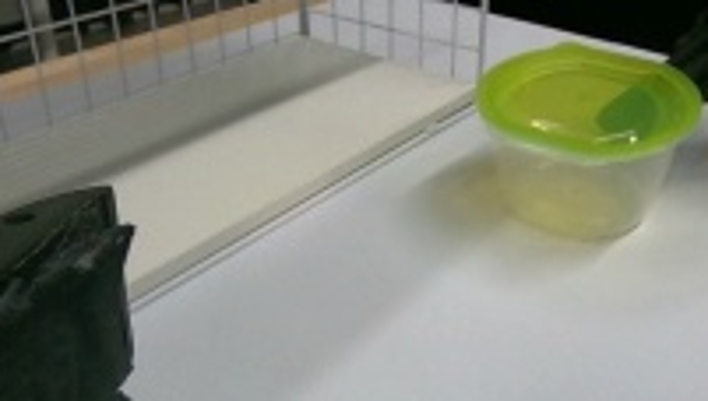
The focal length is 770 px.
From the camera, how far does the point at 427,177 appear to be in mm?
419

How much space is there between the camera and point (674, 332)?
30.3 centimetres

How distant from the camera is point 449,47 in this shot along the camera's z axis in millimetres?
582

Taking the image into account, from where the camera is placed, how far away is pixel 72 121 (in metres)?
0.451

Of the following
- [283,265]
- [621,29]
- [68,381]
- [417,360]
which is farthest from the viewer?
[621,29]

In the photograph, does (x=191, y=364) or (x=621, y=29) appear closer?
(x=191, y=364)

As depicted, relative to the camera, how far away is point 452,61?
55.5cm

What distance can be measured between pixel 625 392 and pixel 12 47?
42.7cm

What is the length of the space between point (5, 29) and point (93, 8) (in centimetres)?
6.1

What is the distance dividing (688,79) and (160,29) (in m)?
0.383

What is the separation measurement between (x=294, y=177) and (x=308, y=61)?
6.38 inches

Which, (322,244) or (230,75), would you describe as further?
(230,75)

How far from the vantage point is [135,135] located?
17.14 inches

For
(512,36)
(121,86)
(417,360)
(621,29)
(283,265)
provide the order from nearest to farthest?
(417,360) → (283,265) → (121,86) → (512,36) → (621,29)

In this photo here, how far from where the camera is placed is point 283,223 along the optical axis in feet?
1.241

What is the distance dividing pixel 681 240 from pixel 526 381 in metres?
0.133

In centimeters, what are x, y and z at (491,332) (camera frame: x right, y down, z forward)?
(5.6, 5.3, 30.7)

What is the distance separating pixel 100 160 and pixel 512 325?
23.0cm

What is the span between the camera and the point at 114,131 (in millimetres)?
439

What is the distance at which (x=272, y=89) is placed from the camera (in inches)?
19.29

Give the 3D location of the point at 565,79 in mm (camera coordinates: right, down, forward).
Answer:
(114, -65, 401)

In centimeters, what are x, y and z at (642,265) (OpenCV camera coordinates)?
(13.4, 3.0, 34.4)

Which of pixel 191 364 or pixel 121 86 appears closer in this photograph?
pixel 191 364
